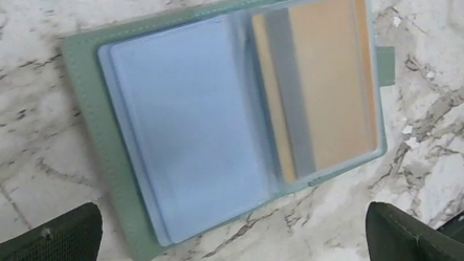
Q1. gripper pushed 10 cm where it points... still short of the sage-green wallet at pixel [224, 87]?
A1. no

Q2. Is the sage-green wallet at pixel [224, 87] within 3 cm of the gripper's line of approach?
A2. yes

